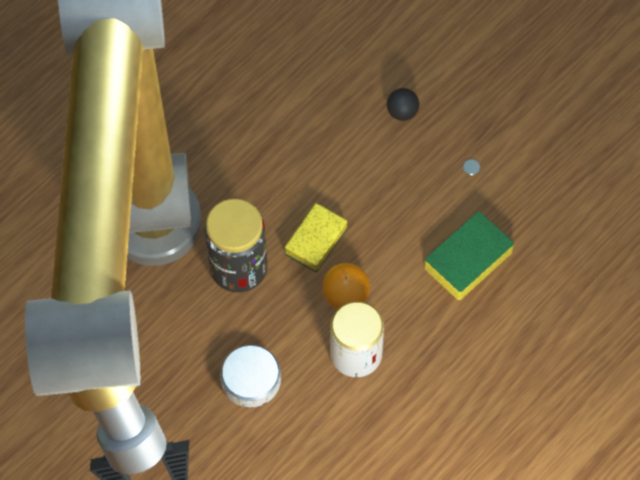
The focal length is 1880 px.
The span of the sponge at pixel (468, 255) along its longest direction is 12 cm.
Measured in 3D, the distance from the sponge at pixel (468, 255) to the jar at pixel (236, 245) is 35 cm.
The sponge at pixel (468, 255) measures 8 cm across.
